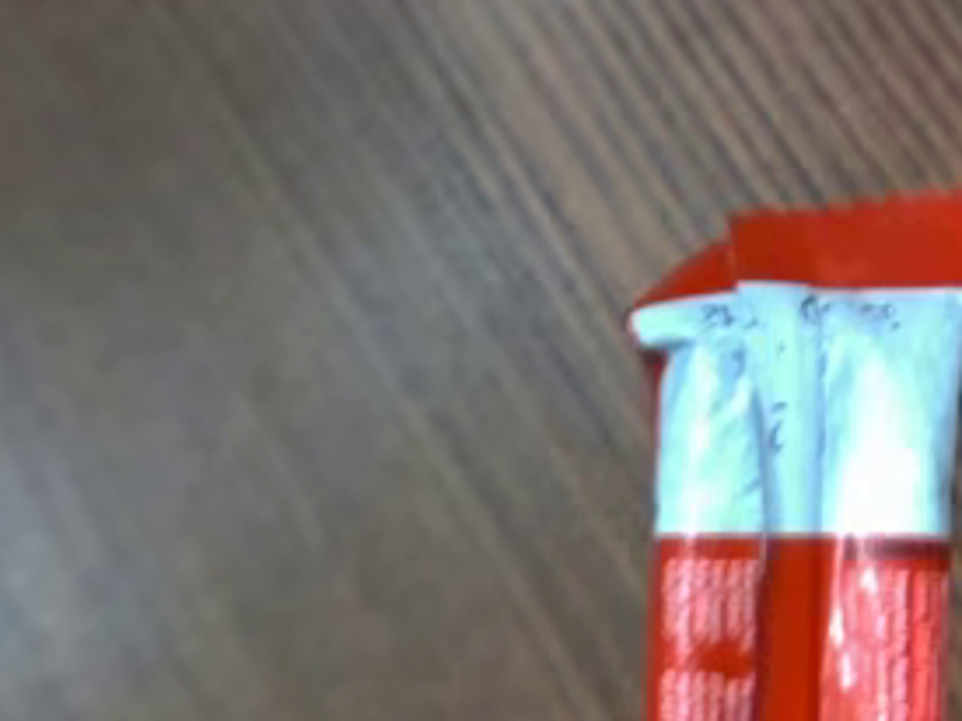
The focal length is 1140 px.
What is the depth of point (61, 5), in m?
0.144
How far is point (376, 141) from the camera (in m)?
0.133
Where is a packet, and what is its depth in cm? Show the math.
Location: (806, 327)
Edge pixels: (648, 670), (939, 670)
Size in pixels = 939 - 648 = 291 px
Real size ≈ 2.6 cm
Depth = focal length × real size / size in pixels = 1140 × 2.6 / 291 = 10.2 cm
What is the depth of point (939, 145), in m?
0.120
